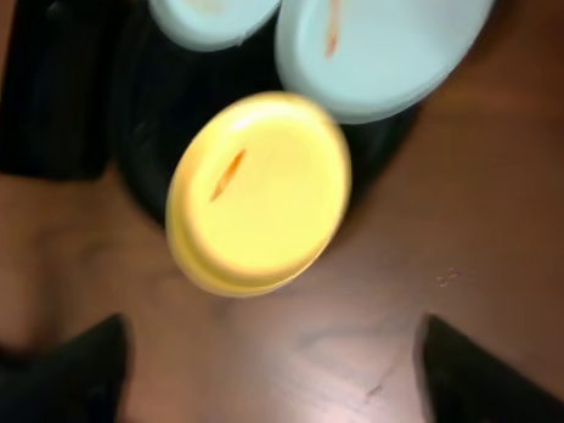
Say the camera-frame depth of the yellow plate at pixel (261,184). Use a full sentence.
The distance from the camera to the yellow plate at pixel (261,184) is 38.6 centimeters.
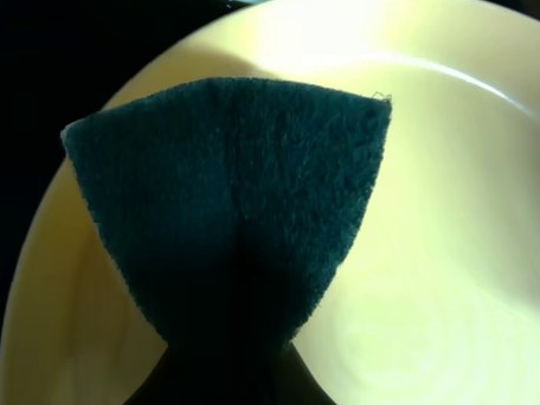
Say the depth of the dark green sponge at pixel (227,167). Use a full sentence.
The distance from the camera to the dark green sponge at pixel (227,167) is 7.1 centimeters.
